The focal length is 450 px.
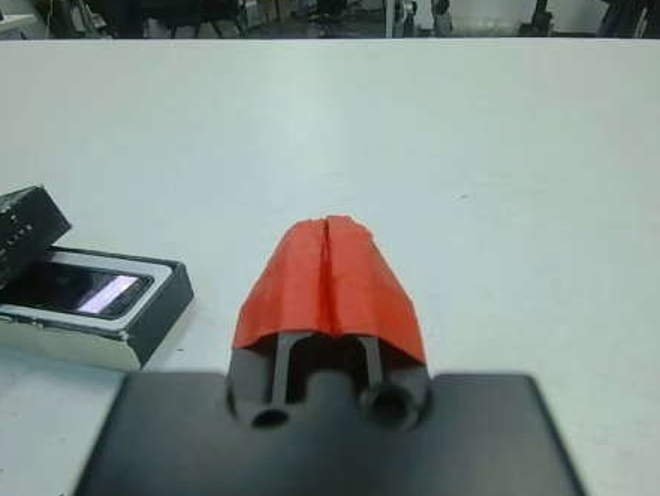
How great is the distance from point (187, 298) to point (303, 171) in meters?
0.149

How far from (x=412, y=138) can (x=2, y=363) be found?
30.5cm

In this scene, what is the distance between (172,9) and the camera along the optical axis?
232.0cm

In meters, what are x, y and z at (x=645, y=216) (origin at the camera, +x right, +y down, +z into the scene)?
(0.179, -0.018, 0.257)

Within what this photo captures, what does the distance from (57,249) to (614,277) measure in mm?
268

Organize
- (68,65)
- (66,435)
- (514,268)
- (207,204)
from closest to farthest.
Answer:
(66,435) < (514,268) < (207,204) < (68,65)

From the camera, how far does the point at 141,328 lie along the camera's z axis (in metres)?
0.176

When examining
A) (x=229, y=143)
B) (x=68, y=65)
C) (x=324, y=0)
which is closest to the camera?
(x=229, y=143)

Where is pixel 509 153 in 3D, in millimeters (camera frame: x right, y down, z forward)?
(132, -69, 334)

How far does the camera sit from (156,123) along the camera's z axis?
0.424 meters

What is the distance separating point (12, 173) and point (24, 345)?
0.741 ft

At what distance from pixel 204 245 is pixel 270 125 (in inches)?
7.43

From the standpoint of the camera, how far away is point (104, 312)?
177 millimetres

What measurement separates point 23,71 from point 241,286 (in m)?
0.608

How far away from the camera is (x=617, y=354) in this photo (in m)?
0.173

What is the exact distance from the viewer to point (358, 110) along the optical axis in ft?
1.393

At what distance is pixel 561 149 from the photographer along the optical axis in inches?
13.30

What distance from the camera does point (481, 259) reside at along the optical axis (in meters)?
0.229

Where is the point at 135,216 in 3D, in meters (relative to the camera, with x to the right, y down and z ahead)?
(-0.124, -0.020, 0.283)

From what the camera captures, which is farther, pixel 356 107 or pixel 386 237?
pixel 356 107

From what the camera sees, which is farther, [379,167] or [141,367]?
[379,167]

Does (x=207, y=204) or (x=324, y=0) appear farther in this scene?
(x=324, y=0)

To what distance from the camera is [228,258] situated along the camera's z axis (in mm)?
240
